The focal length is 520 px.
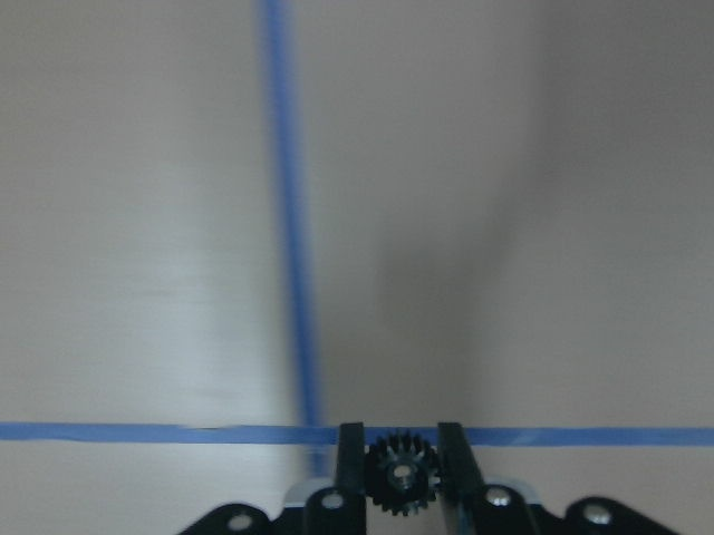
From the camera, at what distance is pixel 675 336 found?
244 mm

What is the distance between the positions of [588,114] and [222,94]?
16.2 centimetres

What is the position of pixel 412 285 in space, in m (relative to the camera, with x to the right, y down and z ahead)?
(0.025, 0.008, 0.244)

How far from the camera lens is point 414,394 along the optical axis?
0.25 m

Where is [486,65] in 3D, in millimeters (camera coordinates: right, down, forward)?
(55, -89, 225)

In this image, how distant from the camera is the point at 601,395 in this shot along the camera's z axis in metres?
0.25

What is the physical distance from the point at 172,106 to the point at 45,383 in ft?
0.50

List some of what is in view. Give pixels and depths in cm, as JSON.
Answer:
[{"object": "small black toothed bearing gear", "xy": [402, 472], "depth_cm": 13.3}]

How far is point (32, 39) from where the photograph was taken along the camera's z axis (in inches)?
9.03

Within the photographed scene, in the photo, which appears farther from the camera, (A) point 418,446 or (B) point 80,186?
(B) point 80,186

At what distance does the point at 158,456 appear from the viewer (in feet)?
0.87

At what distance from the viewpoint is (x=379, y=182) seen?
236mm

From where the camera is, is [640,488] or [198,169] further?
[640,488]

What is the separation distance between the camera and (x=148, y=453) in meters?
0.27

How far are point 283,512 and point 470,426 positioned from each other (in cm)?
16.7

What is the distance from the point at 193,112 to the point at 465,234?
13.5cm

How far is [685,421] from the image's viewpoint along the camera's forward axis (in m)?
0.25

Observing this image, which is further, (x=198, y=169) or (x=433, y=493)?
(x=198, y=169)
